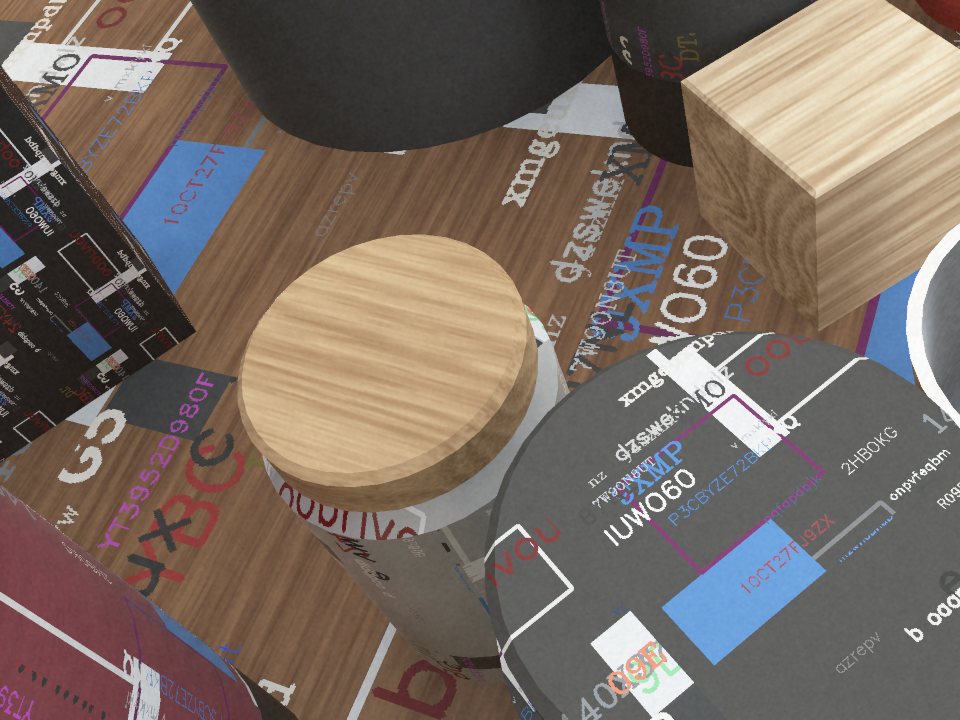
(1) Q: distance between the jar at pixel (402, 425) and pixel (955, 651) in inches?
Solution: 4.5 in
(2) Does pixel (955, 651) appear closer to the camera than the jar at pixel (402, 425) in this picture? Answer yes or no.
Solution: yes
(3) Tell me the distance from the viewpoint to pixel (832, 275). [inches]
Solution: 12.5 in
